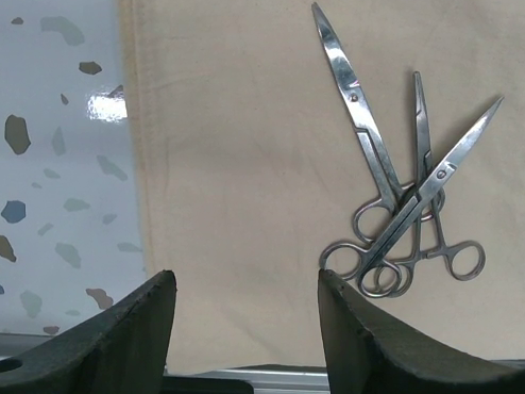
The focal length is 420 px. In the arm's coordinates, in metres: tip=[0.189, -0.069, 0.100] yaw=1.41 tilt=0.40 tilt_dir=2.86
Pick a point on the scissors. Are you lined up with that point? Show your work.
Scissors: at (392, 192)
Going straight down, the gripper lands at: (245, 181)
Offset right in the picture ≈ 0.083 m
Offset up in the picture ≈ -0.007 m
Picture right, in the arm's axes = (cos(yaw), sin(yaw)) = (cos(1.41), sin(1.41)) = (0.160, 0.987)
Picture up, in the arm's axes = (-sin(yaw), cos(yaw)) = (-0.987, 0.160)
Move = offset right × picture right + offset up × picture up = 0.083 × (0.160, 0.987) + (-0.007) × (-0.987, 0.160) = (0.020, 0.081) m
Goal = tip + move = (0.189, -0.069) + (0.020, 0.081) = (0.209, 0.012) m
Distance to move = √(0.020² + 0.081²) = 0.083 m
Lined up (within 0.02 m)? 0.083 ≥ 0.02, so no
